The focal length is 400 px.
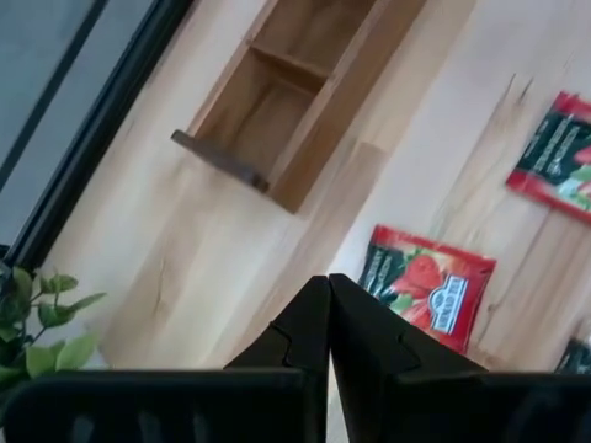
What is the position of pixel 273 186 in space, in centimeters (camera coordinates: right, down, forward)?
(-1.3, -2.1, 23.8)

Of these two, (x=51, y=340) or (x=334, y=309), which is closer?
(x=334, y=309)

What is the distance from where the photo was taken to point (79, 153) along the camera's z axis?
340 mm

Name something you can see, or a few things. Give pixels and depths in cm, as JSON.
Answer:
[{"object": "red sachet", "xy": [429, 279], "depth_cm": 23.9}]

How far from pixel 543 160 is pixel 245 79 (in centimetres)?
19.6

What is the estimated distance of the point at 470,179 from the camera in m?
0.248

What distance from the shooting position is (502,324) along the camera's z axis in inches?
8.88

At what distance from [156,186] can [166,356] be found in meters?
0.133

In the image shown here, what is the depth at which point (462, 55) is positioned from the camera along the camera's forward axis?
0.266 metres

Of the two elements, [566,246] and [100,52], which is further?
[100,52]

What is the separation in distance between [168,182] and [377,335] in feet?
0.928

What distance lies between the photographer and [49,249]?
1.138ft

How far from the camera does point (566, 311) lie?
0.217 metres

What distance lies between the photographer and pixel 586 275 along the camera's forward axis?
8.56 inches

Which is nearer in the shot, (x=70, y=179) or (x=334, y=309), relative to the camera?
(x=334, y=309)

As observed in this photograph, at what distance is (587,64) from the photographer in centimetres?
23.9

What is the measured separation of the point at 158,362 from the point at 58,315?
0.269 feet

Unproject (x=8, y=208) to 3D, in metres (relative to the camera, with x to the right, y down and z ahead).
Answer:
(-1.189, -0.053, 1.631)
